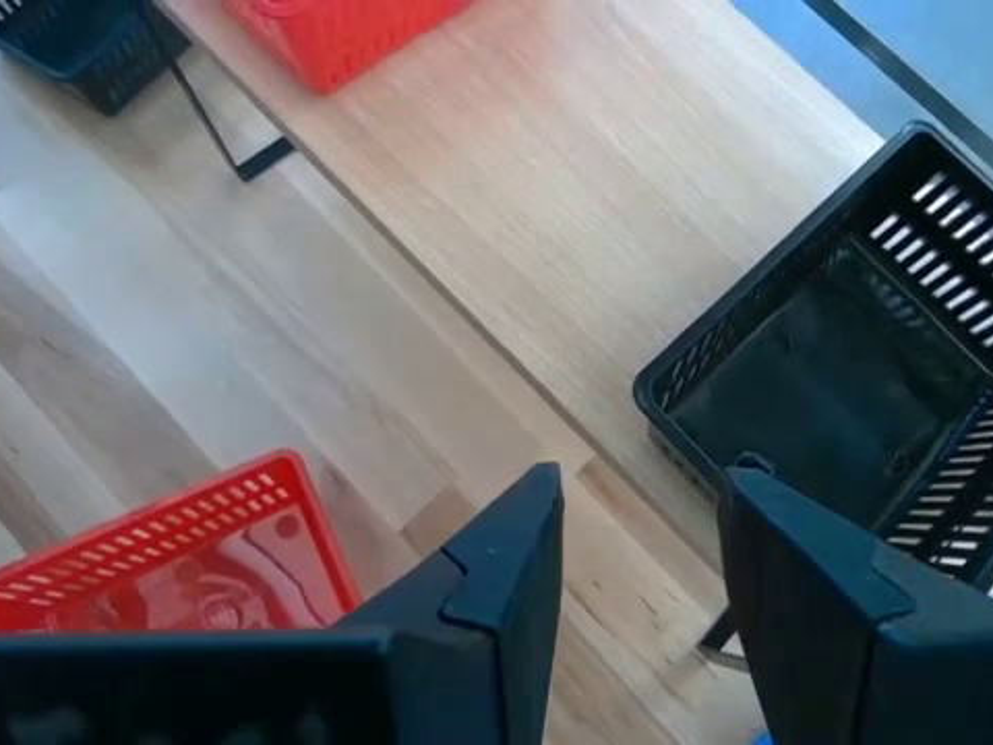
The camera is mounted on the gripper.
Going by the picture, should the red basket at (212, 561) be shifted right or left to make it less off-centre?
Right.
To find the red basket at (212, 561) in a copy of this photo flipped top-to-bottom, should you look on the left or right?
Left.
